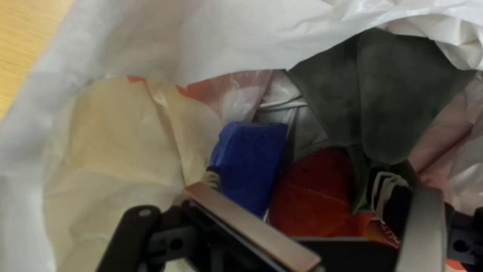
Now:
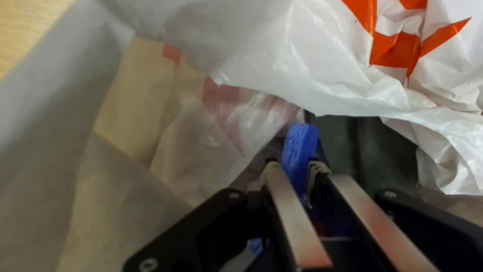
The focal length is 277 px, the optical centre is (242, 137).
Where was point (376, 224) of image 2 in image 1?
on the gripper
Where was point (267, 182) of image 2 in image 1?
on the gripper
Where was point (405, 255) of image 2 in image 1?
on the gripper
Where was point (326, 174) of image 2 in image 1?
on the gripper
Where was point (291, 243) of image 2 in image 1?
on the gripper
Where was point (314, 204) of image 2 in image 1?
on the gripper
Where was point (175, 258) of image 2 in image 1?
on the gripper
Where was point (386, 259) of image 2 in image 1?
on the gripper
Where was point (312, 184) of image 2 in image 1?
on the gripper
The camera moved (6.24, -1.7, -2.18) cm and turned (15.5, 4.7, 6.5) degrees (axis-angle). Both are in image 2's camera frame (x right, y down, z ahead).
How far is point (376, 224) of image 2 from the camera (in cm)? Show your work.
Match in image 1: it moves with the camera, so can't triangulate
Estimated depth ≈ 9.2 cm
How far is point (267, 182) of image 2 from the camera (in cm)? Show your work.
Match in image 1: it moves with the camera, so can't triangulate
Estimated depth ≈ 13.1 cm
